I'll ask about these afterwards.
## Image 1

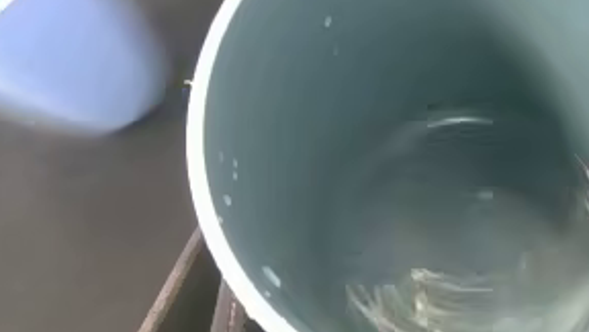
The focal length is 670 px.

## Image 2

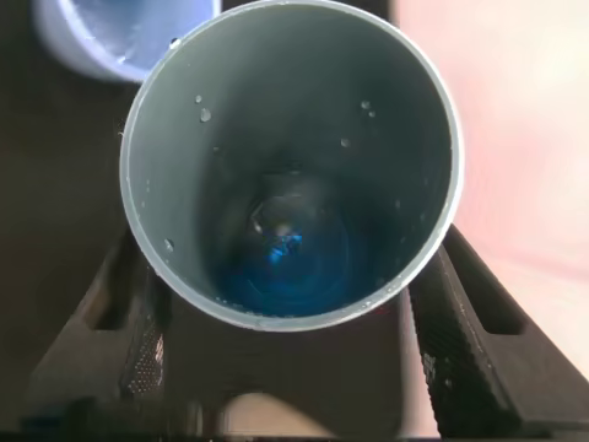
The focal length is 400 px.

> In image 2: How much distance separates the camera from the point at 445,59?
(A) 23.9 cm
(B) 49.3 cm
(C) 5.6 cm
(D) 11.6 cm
(B)
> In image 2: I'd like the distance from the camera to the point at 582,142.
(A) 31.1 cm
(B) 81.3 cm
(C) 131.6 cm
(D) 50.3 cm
(D)
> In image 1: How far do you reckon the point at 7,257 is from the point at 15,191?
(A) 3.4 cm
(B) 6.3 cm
(A)
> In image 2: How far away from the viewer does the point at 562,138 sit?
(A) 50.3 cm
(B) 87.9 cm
(A)
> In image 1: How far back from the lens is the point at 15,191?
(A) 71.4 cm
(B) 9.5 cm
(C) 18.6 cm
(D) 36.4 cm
(D)
